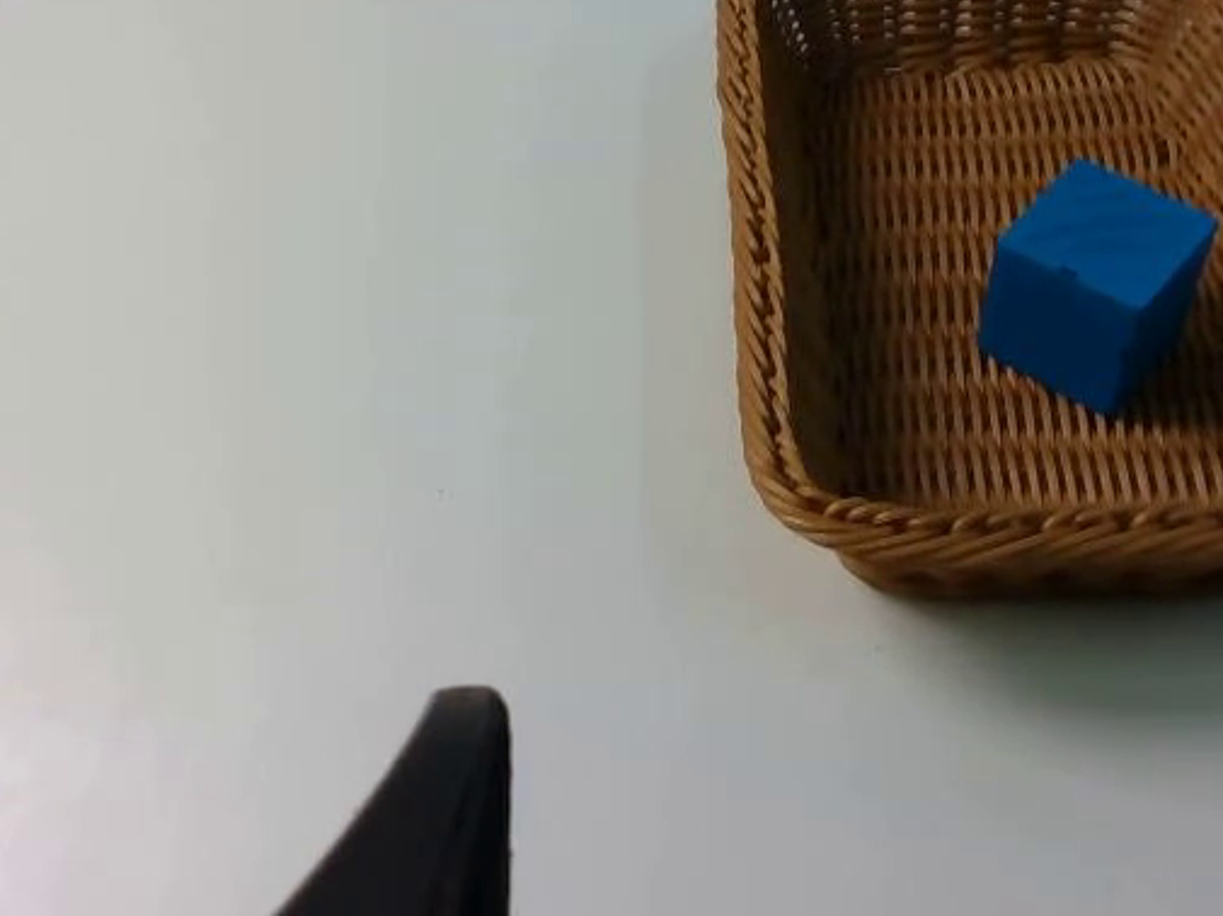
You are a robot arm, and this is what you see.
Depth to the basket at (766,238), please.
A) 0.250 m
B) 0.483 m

B)

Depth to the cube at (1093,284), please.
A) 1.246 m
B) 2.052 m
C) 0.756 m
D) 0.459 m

D)

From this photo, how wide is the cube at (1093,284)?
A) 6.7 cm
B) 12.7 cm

A)

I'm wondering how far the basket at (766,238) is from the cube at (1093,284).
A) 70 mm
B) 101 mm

B)

